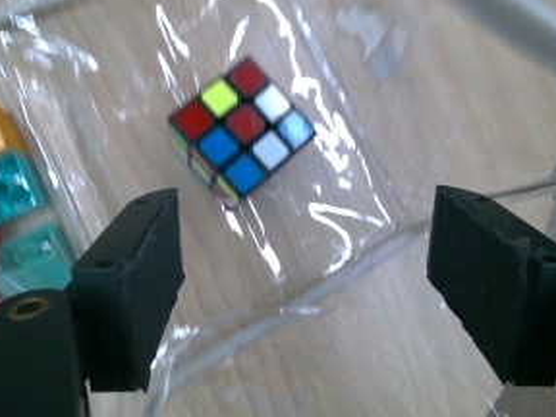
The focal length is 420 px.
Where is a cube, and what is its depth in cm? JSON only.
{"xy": [240, 130], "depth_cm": 21.5}
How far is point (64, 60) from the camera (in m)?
0.261
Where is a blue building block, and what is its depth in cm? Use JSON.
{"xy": [35, 257], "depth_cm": 21.5}
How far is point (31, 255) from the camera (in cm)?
21.7
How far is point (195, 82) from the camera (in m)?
0.274
